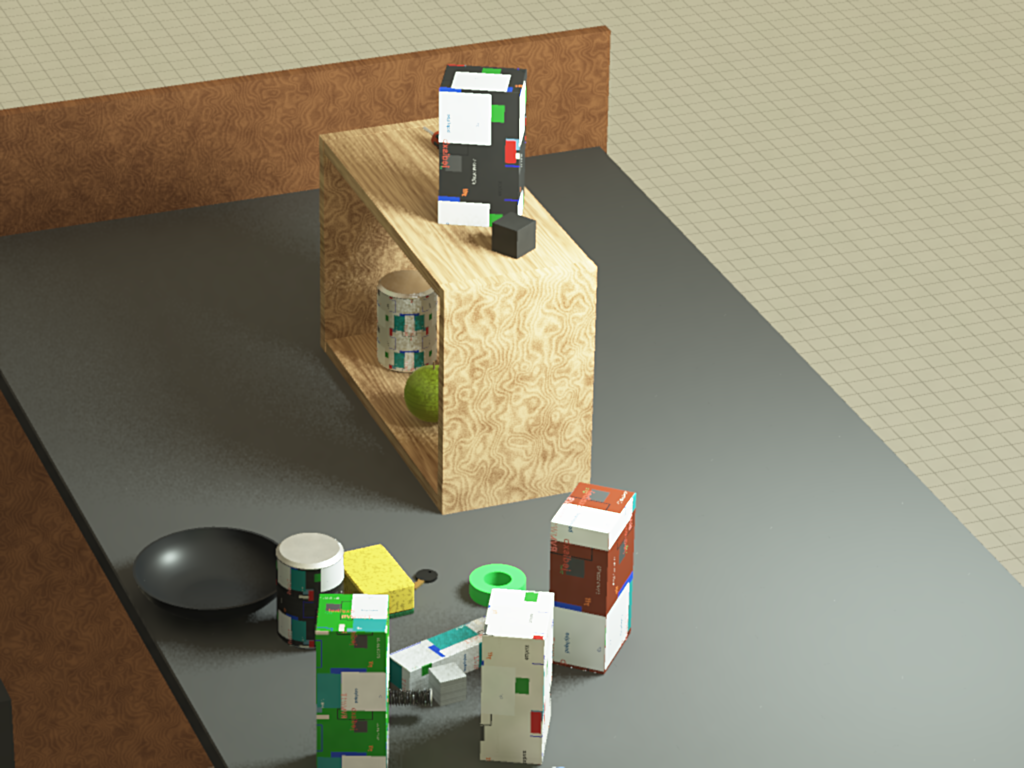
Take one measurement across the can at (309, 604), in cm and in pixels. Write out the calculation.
True size ≈ 12.7 cm
Edge pixels: (309, 533), (309, 649)
Size in pixels = 649 - 533 = 116 px
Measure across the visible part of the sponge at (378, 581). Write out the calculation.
True size ≈ 7.5 cm
Edge pixels: (344, 581), (411, 581)
Size in pixels = 411 - 344 = 67 px
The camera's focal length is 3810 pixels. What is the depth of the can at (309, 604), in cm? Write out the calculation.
Distance = focal length × true size / size in pixels = 3810 × 12.7 / 116 = 417.1 cm
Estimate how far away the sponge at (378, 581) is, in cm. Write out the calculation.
Distance = focal length × true size / size in pixels = 3810 × 7.5 / 67 = 426.5 cm
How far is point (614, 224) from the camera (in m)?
5.129
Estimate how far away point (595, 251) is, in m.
5.056
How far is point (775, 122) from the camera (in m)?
7.624
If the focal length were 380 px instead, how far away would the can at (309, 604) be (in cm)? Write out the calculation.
Distance = focal length × true size / size in pixels = 380 × 12.7 / 116 = 41.6 cm
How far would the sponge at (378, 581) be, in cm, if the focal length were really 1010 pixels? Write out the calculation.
Distance = focal length × true size / size in pixels = 1010 × 7.5 / 67 = 113.1 cm
